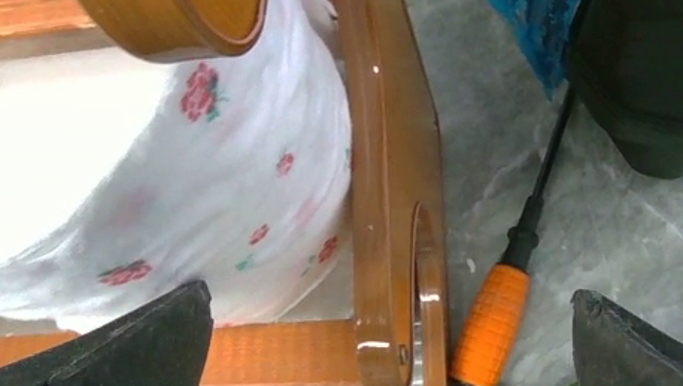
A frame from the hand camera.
Depth estimate for the end roll at (216, 179), please. Give it in m. Round it. Just the number. Answer: 0.12
What's the extra depth of pixel (352, 380) beyond pixel (143, 29)? Give it in m. Round it. Just the number. Answer: 0.11
does pixel (205, 97) sit further than 0.05 metres away from the lens
(Y/N) Answer: Y
